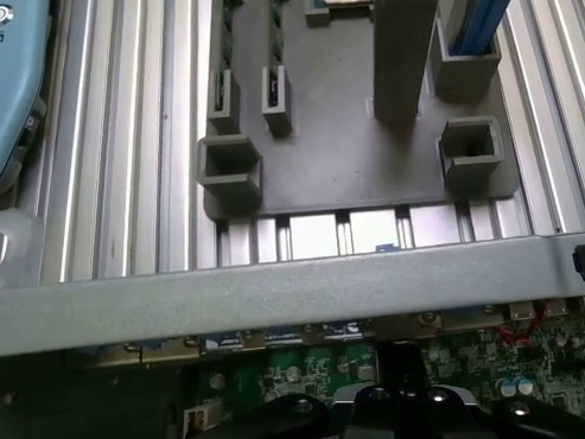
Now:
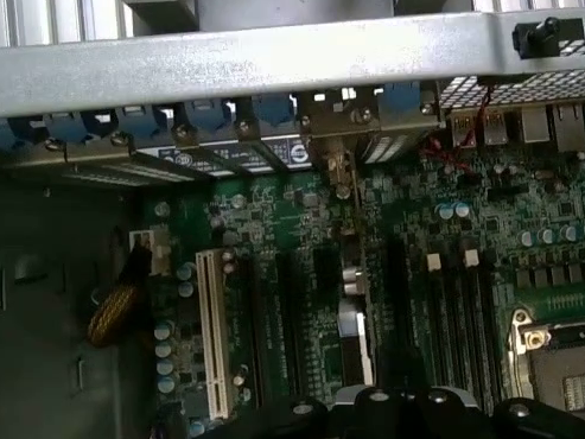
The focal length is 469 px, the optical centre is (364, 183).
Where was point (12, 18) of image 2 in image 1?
[101, 193]
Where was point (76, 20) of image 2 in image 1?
[155, 194]
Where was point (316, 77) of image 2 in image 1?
[383, 305]
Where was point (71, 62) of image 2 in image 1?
[164, 292]
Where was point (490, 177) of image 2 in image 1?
[552, 349]
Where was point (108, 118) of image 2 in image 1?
hidden
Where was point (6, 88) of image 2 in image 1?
[104, 317]
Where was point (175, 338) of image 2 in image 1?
out of view
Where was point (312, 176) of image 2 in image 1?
[367, 347]
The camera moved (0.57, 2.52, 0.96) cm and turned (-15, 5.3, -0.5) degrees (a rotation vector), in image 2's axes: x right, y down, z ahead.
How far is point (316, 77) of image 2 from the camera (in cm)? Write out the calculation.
In image 1: (383, 305)
Lens distortion: small
Corrected for the turn = (383, 305) rotated by (15, -5.3, 0.5) degrees = (339, 179)
Parallax in y = 179 − 77 = 102 px
Pixels from centre = 179 − 183 = -4 px
Depth = (focal length × move down − pixels from centre × move ahead) / parallax = (469 × 2.52 − (-4) × 0.96) / 102 = (1181.88 − (-3.84)) / 102 = 1185.72 / 102 = 11.6 cm
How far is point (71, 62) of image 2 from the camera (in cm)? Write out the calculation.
In image 1: (164, 292)
Lens distortion: small
Corrected for the turn = (164, 292) rotated by (15, -5.3, 0.5) degrees = (116, 167)
Parallax in y = 167 − 62 = 105 px
Pixels from centre = 167 − 183 = -16 px
Depth = (focal length × move down − pixels from centre × move ahead) / parallax = (469 × 2.52 − (-16) × 0.96) / 105 = (1181.88 − (-15.36)) / 105 = 1197.24 / 105 = 11.4 cm
